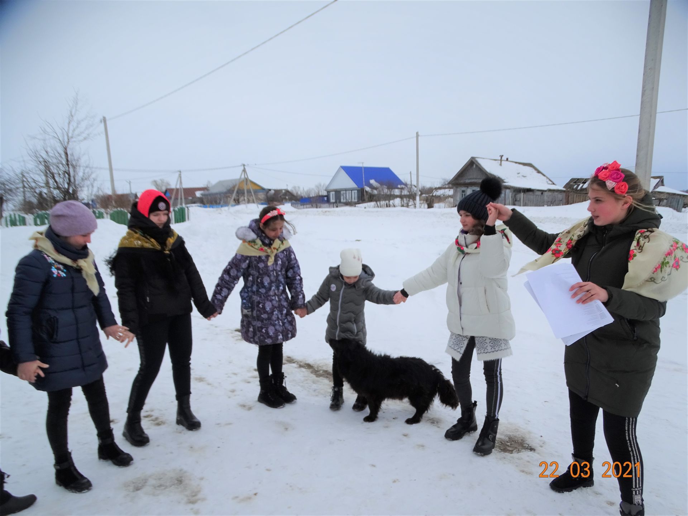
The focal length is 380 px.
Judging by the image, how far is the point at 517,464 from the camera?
2.77 metres

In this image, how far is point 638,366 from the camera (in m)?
2.13

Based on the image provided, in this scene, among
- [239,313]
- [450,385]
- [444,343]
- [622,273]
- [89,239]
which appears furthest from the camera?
[239,313]

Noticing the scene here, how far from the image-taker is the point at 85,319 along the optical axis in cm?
260

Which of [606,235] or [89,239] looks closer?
[606,235]

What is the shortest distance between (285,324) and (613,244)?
2707 millimetres

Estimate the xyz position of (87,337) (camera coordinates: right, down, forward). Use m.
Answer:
(-1.75, 0.54, 2.59)

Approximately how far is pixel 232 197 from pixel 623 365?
2813cm

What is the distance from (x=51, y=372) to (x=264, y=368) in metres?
1.73

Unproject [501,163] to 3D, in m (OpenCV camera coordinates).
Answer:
(14.17, -8.46, 34.16)

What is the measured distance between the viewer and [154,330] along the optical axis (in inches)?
118

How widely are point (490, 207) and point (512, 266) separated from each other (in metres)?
8.66

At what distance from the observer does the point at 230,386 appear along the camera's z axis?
4105 millimetres

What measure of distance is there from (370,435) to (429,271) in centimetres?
150

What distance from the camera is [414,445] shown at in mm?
3018

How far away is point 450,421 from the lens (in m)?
3.45

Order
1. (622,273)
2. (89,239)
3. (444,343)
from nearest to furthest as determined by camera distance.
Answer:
(622,273) < (89,239) < (444,343)

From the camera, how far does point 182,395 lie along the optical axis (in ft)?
10.8

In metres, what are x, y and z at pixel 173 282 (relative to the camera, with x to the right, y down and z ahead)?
(-1.37, 0.20, 3.06)

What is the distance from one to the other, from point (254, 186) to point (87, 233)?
2887 inches

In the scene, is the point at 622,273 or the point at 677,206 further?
the point at 677,206

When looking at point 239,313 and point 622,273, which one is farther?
point 239,313

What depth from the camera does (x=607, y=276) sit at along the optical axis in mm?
2217
